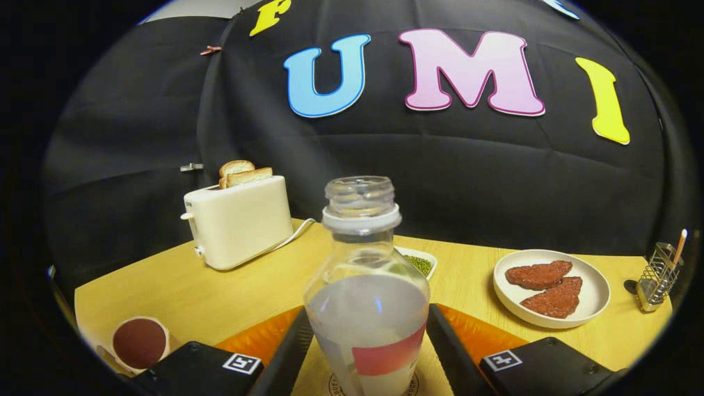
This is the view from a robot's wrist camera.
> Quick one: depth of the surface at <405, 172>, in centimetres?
Around 53.6 centimetres.
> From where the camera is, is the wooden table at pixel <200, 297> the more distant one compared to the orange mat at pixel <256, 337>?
Yep.
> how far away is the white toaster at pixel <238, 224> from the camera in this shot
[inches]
Around 15.0 inches.
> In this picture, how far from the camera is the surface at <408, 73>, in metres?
Around 0.475 metres.
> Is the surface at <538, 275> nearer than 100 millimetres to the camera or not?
Nope.
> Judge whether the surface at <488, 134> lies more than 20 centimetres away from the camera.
Yep.
